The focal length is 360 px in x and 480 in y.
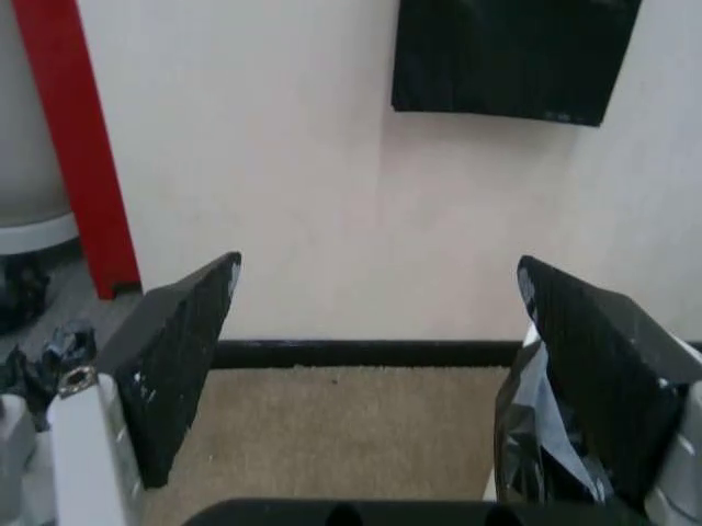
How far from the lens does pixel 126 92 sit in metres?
0.47

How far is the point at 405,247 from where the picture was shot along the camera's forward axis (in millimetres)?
622

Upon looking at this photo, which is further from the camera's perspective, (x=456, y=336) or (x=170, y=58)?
(x=456, y=336)

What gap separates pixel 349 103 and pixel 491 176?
0.25 meters

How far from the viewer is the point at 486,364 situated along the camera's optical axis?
2.484 ft

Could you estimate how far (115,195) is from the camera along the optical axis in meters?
0.68

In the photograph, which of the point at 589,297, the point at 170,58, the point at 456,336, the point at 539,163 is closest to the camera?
the point at 589,297

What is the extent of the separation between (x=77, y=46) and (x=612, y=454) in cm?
74.9

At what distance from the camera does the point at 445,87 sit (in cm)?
46.2

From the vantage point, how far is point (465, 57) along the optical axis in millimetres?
450

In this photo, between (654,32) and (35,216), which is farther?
(35,216)

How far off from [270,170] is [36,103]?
1.654 ft

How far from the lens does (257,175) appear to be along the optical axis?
54.0 cm

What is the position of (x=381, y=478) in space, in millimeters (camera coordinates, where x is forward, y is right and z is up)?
(591, 55, -267)

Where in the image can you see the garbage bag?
[538, 437]

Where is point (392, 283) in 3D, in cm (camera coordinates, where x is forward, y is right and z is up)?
(65.5, 8.1, -2.5)

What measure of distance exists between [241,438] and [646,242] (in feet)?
2.57

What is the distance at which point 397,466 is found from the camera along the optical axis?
0.61m
